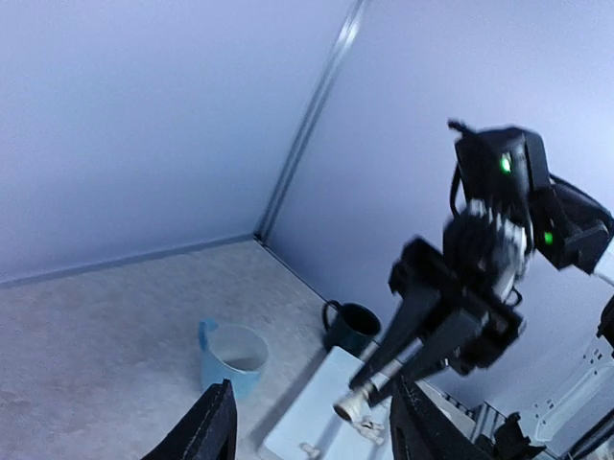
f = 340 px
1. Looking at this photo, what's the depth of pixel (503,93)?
The camera is 562 mm from pixel (503,93).
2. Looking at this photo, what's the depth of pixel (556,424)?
The camera is 397 mm from pixel (556,424).
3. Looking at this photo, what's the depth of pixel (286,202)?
The camera is 913 mm from pixel (286,202).
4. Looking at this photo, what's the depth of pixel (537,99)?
The camera is 523 mm from pixel (537,99).
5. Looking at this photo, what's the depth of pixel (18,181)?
The camera is 375 mm from pixel (18,181).
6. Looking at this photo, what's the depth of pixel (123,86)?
The camera is 437 mm from pixel (123,86).
